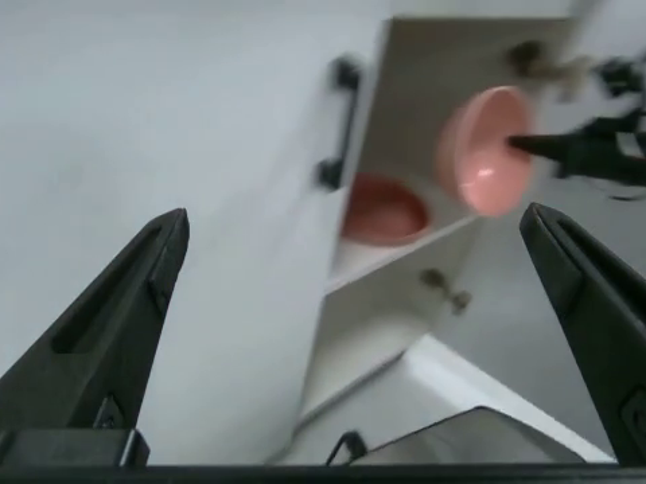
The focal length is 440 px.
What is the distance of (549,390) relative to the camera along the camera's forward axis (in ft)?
2.475

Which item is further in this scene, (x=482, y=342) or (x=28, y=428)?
(x=482, y=342)

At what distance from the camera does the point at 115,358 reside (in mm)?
82

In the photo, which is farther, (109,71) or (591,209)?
(591,209)

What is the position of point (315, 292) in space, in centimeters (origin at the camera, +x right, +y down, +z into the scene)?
(-0.6, 5.0, 42.9)

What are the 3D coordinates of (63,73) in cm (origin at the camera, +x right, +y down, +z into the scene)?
(-10.2, -6.7, 17.7)

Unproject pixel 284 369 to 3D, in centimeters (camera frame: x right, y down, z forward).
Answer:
(-4.1, 14.1, 48.4)

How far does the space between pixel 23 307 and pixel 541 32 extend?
645 millimetres

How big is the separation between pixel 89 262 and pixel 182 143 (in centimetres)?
8.1

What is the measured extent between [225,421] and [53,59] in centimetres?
38.4

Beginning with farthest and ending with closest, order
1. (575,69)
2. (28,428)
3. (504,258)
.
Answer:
(504,258)
(575,69)
(28,428)

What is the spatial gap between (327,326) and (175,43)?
0.663 m

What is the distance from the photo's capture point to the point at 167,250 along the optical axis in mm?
111

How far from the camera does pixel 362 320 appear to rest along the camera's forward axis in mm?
837

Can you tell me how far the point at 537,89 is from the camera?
0.602 metres

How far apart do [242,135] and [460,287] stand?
0.629m

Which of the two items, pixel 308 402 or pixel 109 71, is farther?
pixel 308 402

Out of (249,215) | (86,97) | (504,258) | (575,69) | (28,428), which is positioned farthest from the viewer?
(504,258)

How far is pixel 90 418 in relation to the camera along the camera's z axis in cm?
7.3

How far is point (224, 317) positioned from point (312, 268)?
0.301 ft

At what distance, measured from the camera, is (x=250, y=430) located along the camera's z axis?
0.515 meters

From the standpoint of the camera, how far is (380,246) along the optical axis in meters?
0.571

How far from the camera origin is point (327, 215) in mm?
365
